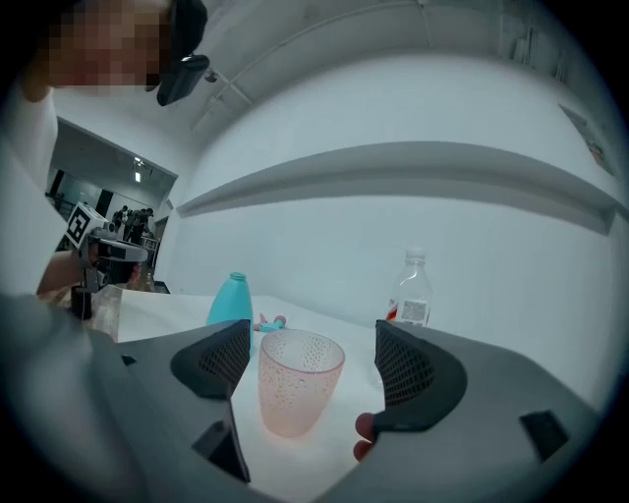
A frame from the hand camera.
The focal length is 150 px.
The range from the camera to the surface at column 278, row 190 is 979 mm.
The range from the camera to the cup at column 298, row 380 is 89 mm.
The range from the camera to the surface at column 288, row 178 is 915 mm.
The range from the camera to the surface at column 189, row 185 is 2043 mm.
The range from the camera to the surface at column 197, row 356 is 39 mm.
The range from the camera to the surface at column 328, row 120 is 697 mm.
